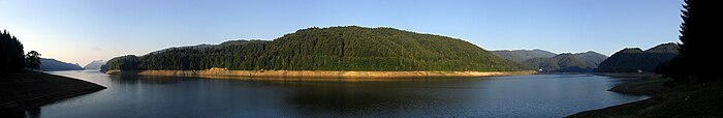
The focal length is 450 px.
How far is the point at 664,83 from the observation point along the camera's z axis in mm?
56625

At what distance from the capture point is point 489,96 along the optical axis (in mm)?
59188

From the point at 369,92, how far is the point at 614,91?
1383 inches

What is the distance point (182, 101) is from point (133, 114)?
447 inches

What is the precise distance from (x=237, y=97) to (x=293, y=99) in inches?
330

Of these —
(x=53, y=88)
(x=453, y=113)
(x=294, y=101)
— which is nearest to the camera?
(x=453, y=113)

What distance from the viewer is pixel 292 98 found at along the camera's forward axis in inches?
2175

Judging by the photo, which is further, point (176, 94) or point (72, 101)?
point (176, 94)

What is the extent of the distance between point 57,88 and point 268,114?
41.1 metres

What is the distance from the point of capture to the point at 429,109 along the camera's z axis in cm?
4306

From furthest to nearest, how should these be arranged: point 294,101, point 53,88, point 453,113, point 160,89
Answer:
point 160,89 > point 53,88 > point 294,101 > point 453,113

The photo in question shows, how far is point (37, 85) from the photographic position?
6119cm

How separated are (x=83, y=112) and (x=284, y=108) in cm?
1888

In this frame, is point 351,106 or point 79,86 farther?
point 79,86

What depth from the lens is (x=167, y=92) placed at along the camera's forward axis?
224ft

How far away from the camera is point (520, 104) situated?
4800 cm

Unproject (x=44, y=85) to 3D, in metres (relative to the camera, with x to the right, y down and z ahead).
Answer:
(-43.83, 3.65, 62.62)

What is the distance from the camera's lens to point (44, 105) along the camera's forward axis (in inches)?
1925

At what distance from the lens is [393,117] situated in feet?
124

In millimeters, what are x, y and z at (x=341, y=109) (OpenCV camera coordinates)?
(-1936, 4814, 43469)

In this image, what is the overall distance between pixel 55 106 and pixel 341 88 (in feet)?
133

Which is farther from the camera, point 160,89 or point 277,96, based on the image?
point 160,89

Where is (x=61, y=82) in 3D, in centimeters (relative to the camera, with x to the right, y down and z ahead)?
(-4606, 357, 6944)
